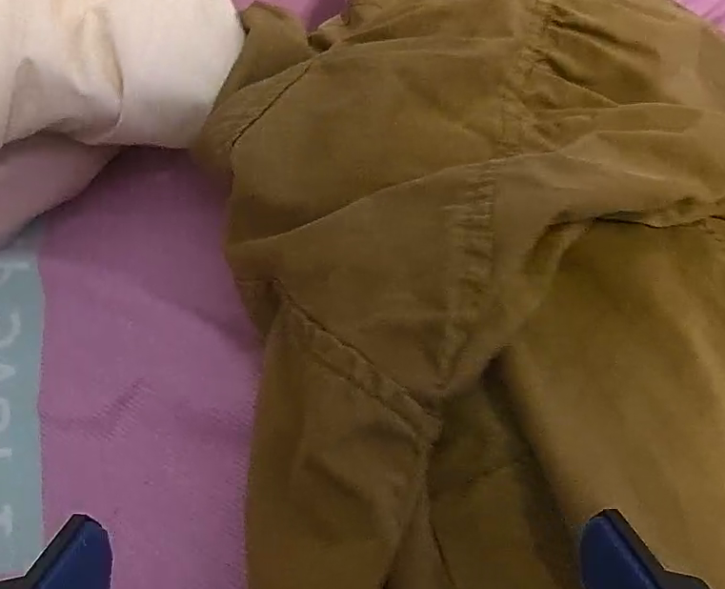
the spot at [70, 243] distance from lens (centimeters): 23.1
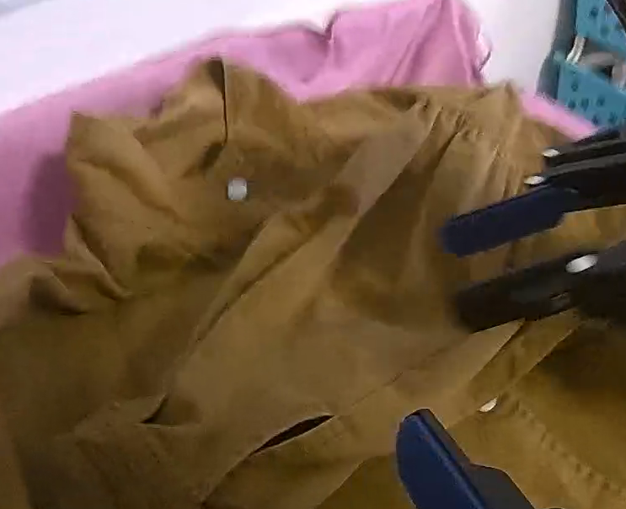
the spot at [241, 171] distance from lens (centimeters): 30.4
